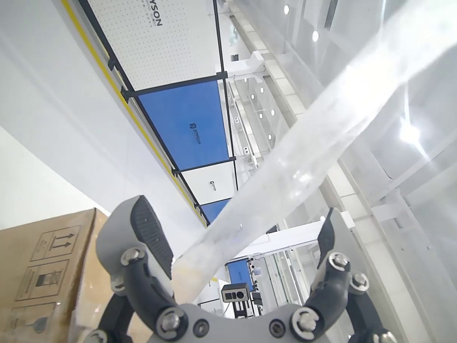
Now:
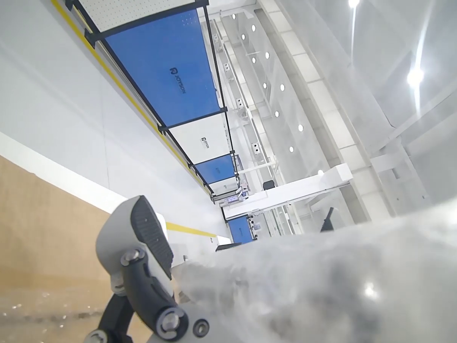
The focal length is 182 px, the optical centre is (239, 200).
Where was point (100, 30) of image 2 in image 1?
[135, 89]
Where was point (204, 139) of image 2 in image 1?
[212, 182]
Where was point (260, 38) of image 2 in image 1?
[267, 98]
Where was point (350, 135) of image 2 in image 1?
[350, 185]
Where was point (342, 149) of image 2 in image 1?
[343, 197]
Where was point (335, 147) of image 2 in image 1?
[336, 195]
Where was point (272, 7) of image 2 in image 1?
[279, 75]
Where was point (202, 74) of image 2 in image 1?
[216, 129]
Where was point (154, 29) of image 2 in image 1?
[180, 93]
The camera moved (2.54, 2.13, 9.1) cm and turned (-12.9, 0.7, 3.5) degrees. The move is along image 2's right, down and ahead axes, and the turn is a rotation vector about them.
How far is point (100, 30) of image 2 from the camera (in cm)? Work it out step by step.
Match in image 1: (135, 89)
Lens distortion: too large to triangulate
Depth by eye ≈ 150.1 cm
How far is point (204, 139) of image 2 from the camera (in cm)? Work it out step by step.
Match in image 1: (212, 182)
Lens distortion: small
Corrected for the turn = (212, 182) rotated by (12.9, -0.7, -3.5) degrees = (206, 141)
Parallax in x = 206 - 204 = 2 px, too small to triangulate
Depth by eye ≈ 347.2 cm
